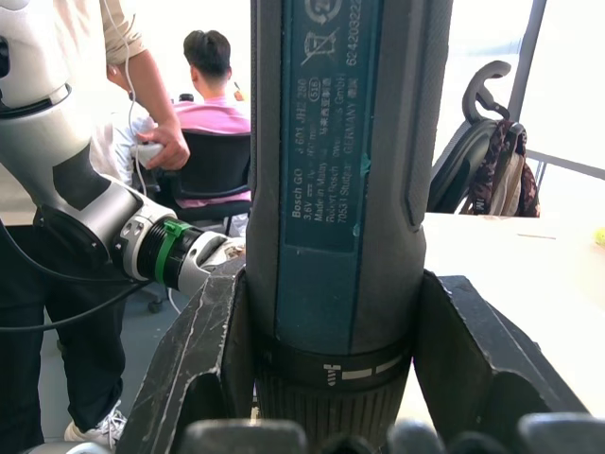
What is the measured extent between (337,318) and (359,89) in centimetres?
4.2

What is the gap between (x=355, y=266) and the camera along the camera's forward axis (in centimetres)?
6.8

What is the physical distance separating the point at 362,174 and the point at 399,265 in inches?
0.79

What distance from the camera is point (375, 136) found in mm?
62

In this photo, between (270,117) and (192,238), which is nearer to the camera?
(270,117)

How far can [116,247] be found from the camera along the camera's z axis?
0.293m

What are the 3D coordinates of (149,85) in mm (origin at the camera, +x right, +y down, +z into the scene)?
(-338, -312, 813)

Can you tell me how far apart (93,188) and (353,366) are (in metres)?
0.280

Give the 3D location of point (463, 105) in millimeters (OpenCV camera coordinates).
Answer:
(385, -287, 871)

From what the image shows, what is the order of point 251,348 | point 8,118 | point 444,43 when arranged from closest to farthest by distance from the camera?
1. point 444,43
2. point 251,348
3. point 8,118

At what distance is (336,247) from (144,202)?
281mm

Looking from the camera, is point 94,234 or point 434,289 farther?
point 94,234

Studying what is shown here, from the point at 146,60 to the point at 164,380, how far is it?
895 millimetres

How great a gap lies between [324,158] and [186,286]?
243 millimetres

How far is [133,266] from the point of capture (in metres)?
0.295

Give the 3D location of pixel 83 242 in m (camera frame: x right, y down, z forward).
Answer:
(-0.166, 0.013, 0.279)

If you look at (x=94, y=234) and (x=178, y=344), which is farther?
(x=94, y=234)

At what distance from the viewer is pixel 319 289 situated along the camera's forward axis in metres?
0.071

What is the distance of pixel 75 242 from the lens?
279 mm

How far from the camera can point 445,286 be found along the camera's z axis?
7.4cm

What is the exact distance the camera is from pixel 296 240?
7.0 centimetres

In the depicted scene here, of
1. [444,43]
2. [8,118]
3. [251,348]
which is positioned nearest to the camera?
[444,43]

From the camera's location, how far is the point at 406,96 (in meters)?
0.061
